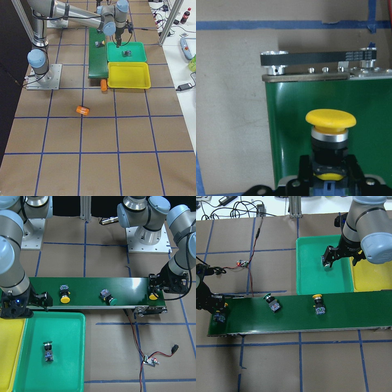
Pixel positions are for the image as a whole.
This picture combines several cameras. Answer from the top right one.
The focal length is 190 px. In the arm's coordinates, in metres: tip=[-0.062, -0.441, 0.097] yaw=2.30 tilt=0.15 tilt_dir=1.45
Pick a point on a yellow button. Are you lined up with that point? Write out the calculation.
Yellow button: at (330, 118)
Going straight down, the gripper lands at: (326, 166)
Error right in the image ≈ 0.002 m
Error up in the image ≈ 0.046 m
Image right, in the arm's axes = (cos(yaw), sin(yaw)) = (cos(2.30), sin(2.30)) = (-0.666, 0.746)
Image up, in the arm's axes = (-sin(yaw), cos(yaw)) = (-0.746, -0.666)
Move = error right · image right + error up · image up = 0.002 · (-0.666, 0.746) + 0.046 · (-0.746, -0.666) = (-0.036, -0.029) m
Target = tip + move = (-0.062, -0.441) + (-0.036, -0.029) = (-0.098, -0.470) m
Length of the move = √((-0.036)² + (-0.029)²) = 0.046 m
Lined up (within 0.02 m)? 0.046 ≥ 0.02, so no
